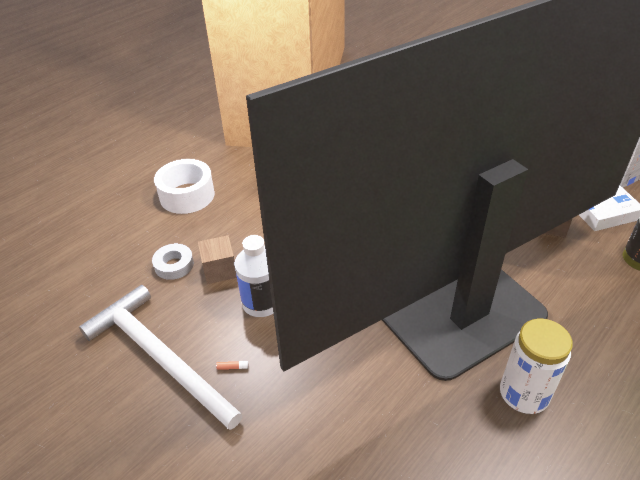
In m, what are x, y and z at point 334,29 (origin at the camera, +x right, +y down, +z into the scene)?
(0.033, -0.473, 1.329)

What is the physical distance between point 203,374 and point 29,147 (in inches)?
28.61

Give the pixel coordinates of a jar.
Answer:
(535,365)

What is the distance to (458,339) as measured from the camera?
85.5cm

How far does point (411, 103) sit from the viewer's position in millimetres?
564

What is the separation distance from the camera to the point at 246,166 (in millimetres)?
1185

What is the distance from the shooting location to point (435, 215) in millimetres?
700

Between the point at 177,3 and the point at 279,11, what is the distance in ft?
2.961

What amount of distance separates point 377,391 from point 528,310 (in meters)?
0.269

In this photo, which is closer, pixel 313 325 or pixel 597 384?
pixel 313 325

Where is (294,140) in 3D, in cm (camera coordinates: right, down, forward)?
(-2.2, -8.6, 51.2)

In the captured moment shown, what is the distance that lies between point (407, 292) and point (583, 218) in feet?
1.500

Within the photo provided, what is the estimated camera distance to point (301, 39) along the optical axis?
3.450 ft

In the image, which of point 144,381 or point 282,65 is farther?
point 282,65

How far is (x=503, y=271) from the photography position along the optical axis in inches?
37.34

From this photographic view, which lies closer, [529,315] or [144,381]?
[144,381]

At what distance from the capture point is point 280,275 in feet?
2.002

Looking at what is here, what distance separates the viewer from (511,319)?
87.9 cm
